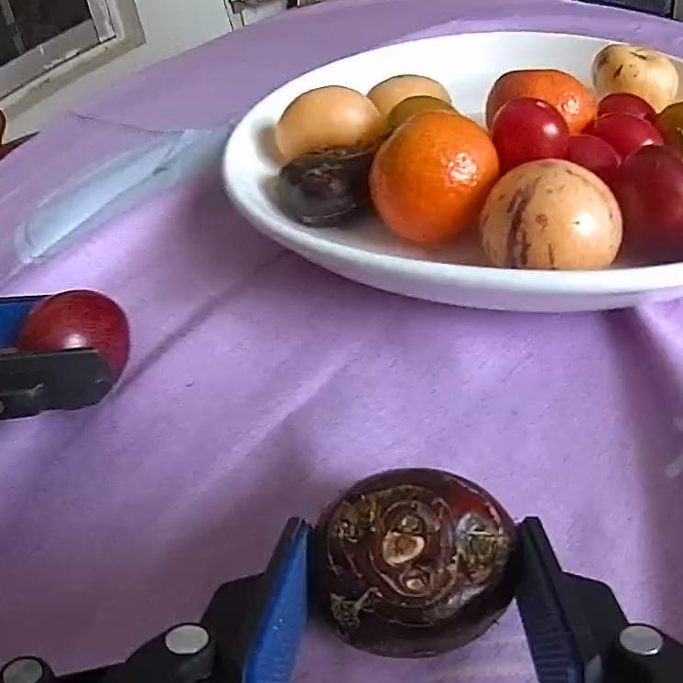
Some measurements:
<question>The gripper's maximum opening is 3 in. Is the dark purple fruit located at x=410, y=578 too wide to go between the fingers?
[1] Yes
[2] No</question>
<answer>2</answer>
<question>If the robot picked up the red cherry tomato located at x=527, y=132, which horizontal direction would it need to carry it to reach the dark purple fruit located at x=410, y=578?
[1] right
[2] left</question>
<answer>2</answer>
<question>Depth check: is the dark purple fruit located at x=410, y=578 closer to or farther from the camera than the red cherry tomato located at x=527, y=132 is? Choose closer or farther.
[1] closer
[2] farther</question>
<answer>1</answer>
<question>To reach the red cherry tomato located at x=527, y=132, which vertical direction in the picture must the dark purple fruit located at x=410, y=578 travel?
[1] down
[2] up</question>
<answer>2</answer>
